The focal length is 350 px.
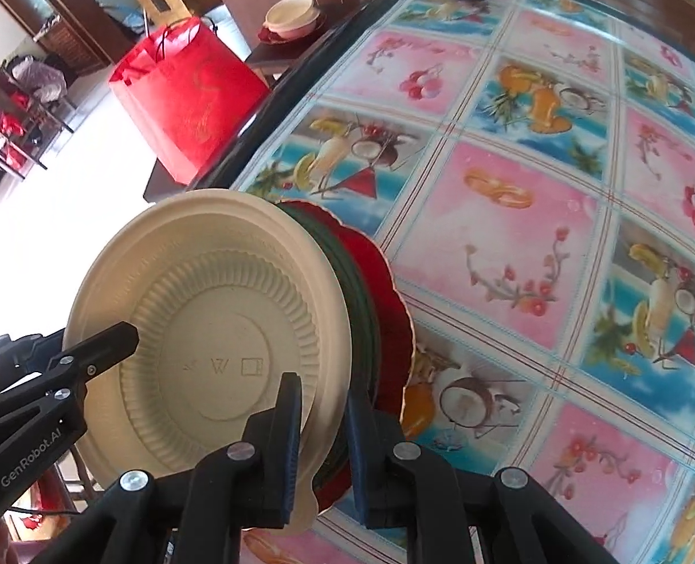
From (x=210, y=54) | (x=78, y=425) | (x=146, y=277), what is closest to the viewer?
(x=78, y=425)

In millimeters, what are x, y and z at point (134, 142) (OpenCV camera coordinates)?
(-1181, -804, 1610)

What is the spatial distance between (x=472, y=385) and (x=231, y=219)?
161 mm

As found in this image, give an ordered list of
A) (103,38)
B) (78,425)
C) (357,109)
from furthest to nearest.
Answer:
(103,38), (357,109), (78,425)

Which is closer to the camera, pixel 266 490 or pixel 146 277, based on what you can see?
pixel 266 490

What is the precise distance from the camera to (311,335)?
0.492 feet

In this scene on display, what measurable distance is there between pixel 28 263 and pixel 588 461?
8.330 ft

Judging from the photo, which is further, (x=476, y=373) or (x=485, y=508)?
(x=476, y=373)

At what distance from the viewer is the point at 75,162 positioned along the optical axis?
5.820 feet

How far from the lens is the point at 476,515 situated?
2.50 inches

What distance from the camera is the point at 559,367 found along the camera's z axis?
0.19 meters

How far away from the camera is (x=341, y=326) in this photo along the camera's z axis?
0.382 ft

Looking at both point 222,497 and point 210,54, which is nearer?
point 222,497

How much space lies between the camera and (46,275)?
1429mm

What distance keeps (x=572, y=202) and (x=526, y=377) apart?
13.4cm

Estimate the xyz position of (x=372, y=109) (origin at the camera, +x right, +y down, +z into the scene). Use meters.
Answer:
(0.024, -0.156, 0.291)

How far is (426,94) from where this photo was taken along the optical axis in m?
0.28

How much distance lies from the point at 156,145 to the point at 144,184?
1.06 metres

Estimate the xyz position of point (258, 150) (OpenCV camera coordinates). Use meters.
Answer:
(-0.081, -0.122, 0.302)

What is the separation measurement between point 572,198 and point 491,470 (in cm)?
19.6

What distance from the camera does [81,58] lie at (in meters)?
2.29

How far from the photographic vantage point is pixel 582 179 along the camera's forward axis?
224 millimetres

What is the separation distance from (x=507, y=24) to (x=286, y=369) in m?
0.45
